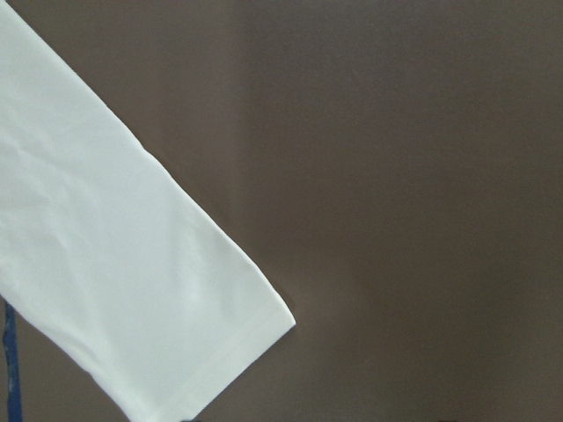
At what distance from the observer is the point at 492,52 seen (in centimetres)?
19.4

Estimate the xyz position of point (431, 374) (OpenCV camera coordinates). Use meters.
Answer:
(0.076, 0.085, 0.209)

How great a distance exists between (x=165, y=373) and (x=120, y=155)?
0.12 m

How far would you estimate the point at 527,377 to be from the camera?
202 mm

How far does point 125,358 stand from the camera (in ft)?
0.76

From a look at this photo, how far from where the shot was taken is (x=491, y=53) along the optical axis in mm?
194

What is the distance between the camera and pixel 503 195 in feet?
0.65

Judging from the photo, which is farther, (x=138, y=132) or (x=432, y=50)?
(x=138, y=132)

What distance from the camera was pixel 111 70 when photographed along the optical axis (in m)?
0.22

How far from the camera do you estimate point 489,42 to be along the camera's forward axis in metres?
0.19

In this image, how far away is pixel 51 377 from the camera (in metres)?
0.24

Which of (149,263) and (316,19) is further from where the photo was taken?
(149,263)

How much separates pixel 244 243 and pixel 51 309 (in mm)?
123

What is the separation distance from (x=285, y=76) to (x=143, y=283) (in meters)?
0.14

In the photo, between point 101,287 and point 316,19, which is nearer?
point 316,19

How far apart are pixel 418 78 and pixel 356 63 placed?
3.1cm

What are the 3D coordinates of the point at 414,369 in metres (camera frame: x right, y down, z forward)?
(0.068, 0.083, 0.210)

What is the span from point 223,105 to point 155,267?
96 millimetres

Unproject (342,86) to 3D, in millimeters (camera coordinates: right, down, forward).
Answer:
(30, -62, 205)

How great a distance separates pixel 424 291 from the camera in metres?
0.21

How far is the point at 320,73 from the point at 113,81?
4.46 inches
